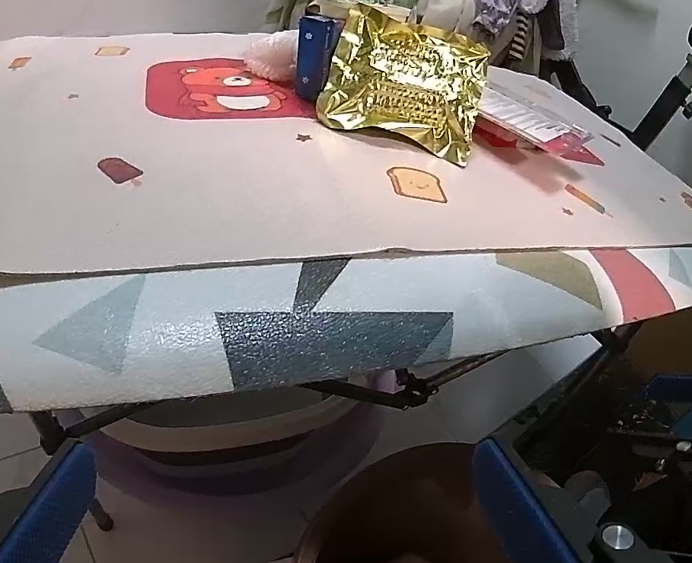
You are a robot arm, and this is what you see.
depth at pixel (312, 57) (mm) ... 389
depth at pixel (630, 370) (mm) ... 1007
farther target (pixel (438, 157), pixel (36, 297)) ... pixel (438, 157)
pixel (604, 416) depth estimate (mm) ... 881
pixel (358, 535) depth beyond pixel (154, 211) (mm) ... 170
